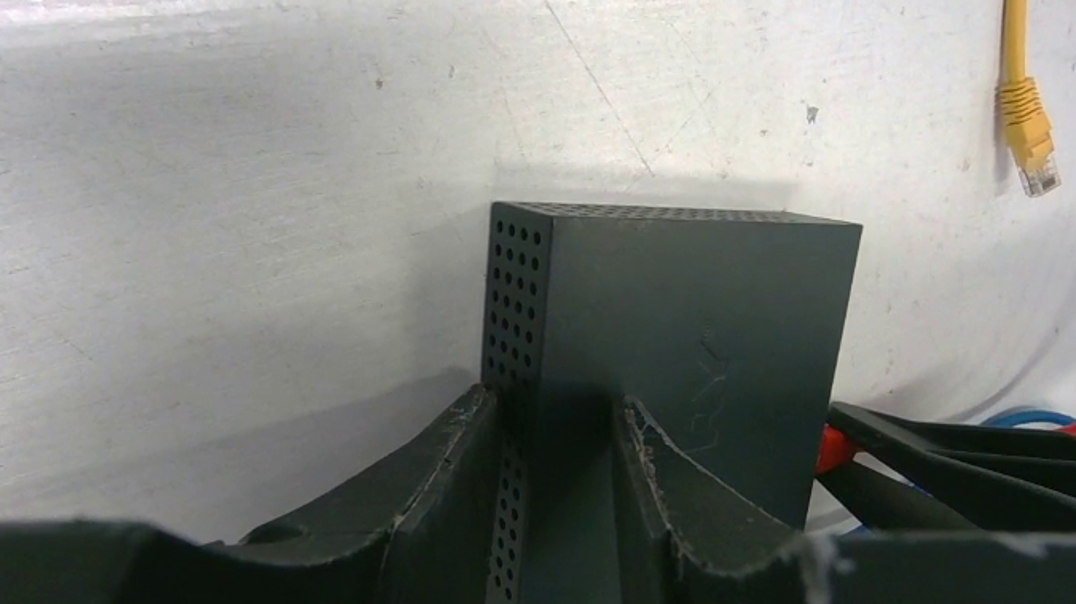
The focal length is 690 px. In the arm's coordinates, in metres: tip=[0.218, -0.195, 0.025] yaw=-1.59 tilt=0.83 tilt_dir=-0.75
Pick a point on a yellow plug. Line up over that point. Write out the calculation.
Yellow plug: pixel (1027, 126)
Where the gripper would land: (555, 403)
Gap right in the picture ≈ 0.210 m
Gap up in the picture ≈ 0.057 m
Picture right, in the arm's axes = (cos(yaw), sin(yaw)) = (cos(-1.59), sin(-1.59)) = (-0.019, -1.000)
Picture up, in the arm's axes = (-sin(yaw), cos(yaw)) = (1.000, -0.019)
Move = gap right × picture right + gap up × picture up = 0.210 × (-0.019, -1.000) + 0.057 × (1.000, -0.019) = (0.053, -0.211) m
Target = tip + move = (0.218, -0.195) + (0.053, -0.211) = (0.271, -0.406) m
Distance to move = √(0.053² + (-0.211)²) = 0.218 m
Lined up before the move (within 0.02 m)? 0.218 ≥ 0.02, so no
